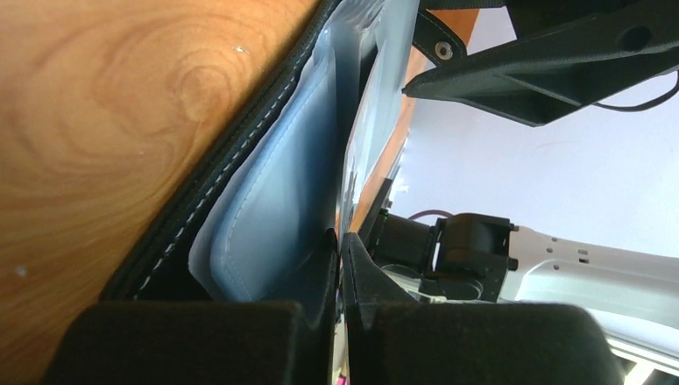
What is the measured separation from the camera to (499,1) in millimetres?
186

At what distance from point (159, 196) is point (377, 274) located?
2.35 inches

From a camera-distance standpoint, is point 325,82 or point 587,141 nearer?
point 325,82

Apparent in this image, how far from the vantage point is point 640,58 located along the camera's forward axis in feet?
0.478

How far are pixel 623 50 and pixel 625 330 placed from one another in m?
0.791

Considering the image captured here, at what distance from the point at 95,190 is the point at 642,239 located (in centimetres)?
81.4

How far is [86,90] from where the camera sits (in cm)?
4.2

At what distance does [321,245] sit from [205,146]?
0.220 feet

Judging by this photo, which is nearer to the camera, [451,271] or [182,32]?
[182,32]

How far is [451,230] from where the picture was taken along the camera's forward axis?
396 millimetres

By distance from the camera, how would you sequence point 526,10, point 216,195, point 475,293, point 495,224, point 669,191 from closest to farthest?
point 216,195 < point 526,10 < point 475,293 < point 495,224 < point 669,191

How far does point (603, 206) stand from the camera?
63.8cm

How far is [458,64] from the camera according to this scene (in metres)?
0.153

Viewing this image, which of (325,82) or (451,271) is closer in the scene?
(325,82)

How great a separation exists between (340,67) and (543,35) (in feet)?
0.285

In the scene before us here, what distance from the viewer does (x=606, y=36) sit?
0.434 ft

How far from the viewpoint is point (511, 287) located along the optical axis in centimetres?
36.2

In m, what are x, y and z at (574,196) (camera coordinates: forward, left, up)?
(0.647, -0.409, -0.008)

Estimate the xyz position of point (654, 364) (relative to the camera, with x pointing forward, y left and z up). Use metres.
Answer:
(0.691, -0.589, -0.321)

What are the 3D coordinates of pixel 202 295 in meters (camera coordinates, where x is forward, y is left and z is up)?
(0.073, 0.026, -0.020)

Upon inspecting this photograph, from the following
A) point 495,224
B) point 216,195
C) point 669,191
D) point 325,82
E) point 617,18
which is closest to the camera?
point 216,195

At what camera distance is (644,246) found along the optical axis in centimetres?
64.1

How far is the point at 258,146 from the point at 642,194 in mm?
743
